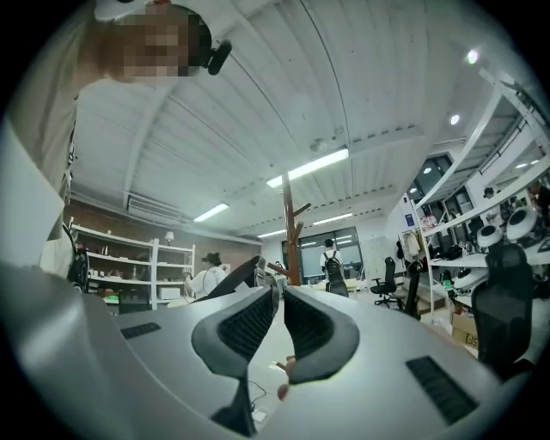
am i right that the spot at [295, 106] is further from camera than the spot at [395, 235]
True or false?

false

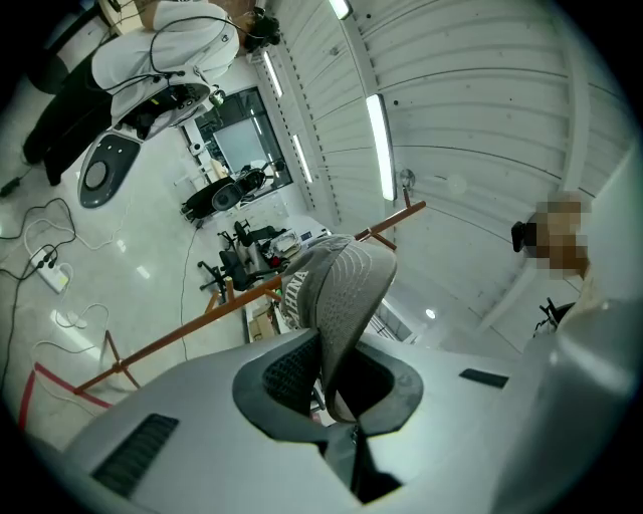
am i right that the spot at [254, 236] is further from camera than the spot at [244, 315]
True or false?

true

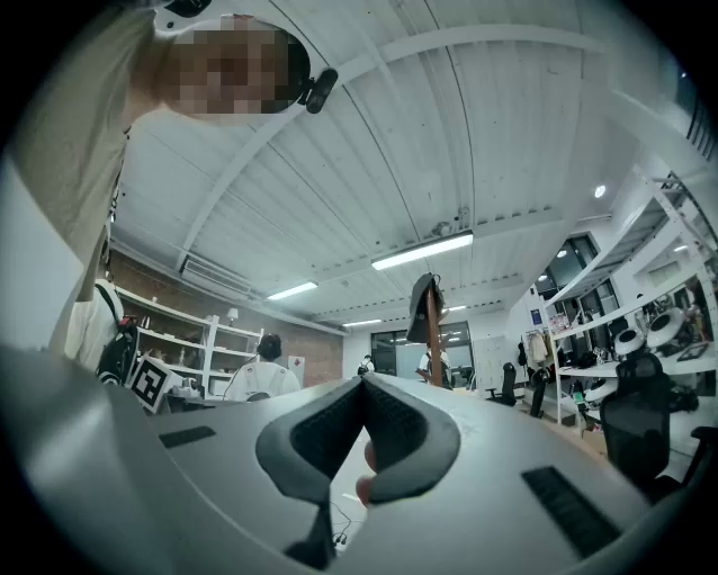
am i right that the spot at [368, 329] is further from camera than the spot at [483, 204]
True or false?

true

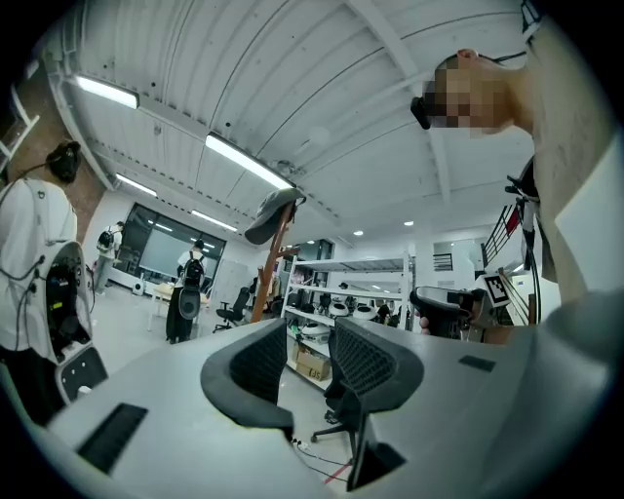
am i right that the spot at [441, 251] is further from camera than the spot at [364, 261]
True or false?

true

